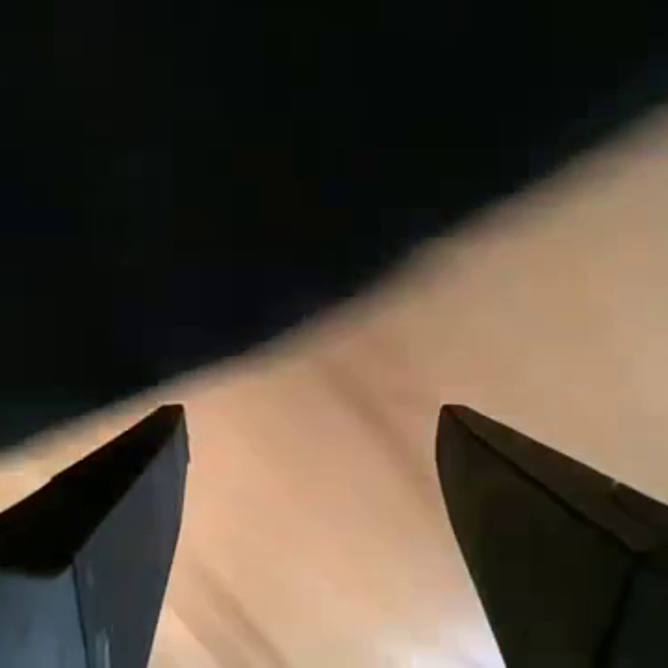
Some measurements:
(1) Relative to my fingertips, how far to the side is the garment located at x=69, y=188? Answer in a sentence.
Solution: The side offset from the fingertips to the garment located at x=69, y=188 works out to 6.0 centimeters left.
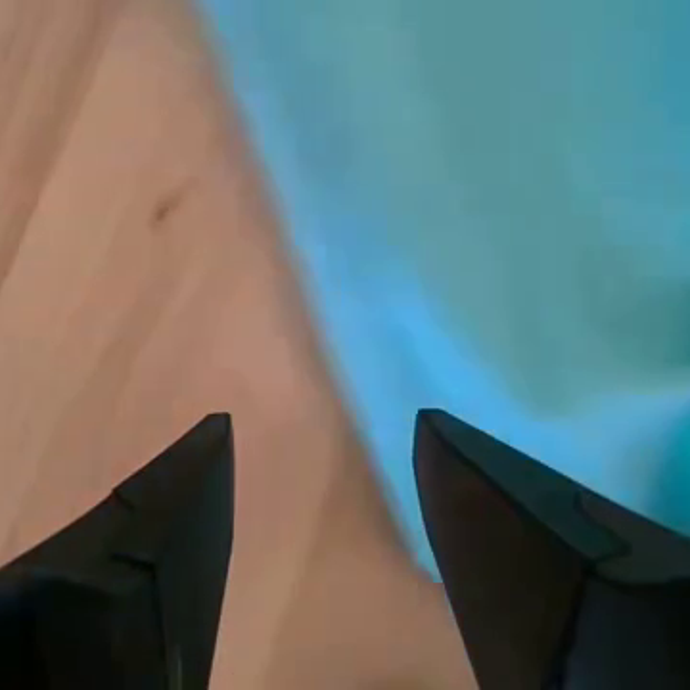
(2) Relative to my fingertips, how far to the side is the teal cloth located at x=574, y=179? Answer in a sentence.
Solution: The side offset from the fingertips to the teal cloth located at x=574, y=179 works out to 7.6 centimeters right.
